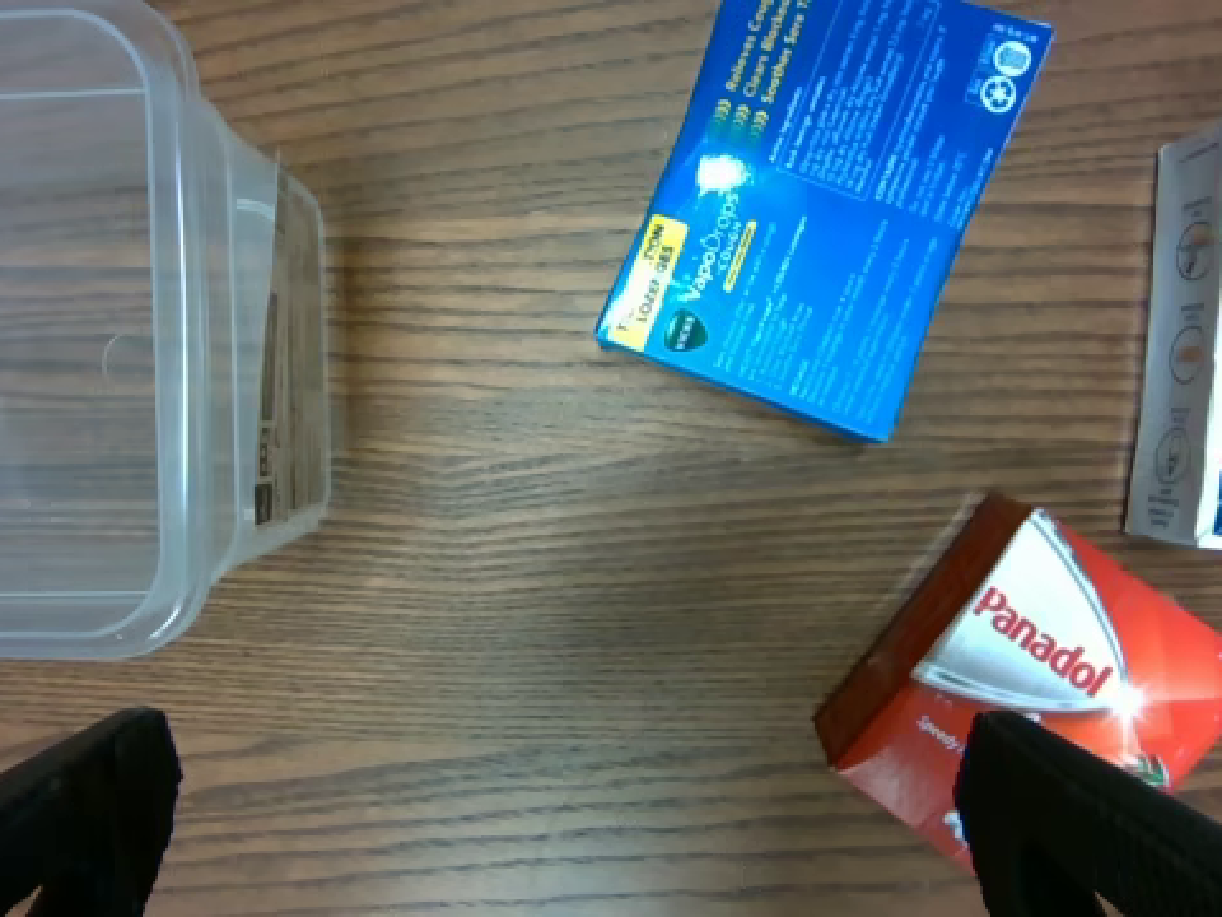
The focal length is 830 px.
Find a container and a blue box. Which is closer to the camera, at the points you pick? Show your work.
Container: at (39, 419), depth ≈ 27.4 cm
Blue box: at (859, 98), depth ≈ 20.9 cm
Compare the depths: 20.9 < 27.4
Answer: blue box
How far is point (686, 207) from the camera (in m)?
0.215
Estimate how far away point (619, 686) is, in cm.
25.5
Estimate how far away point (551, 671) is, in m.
0.257
